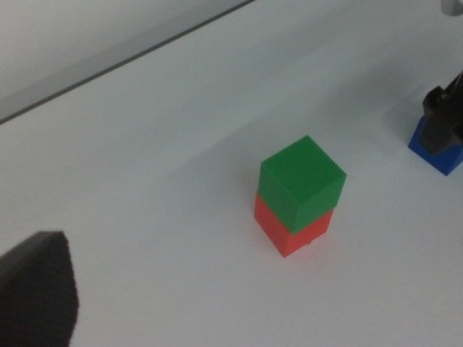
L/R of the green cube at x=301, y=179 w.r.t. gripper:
right
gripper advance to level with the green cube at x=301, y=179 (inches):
11.7
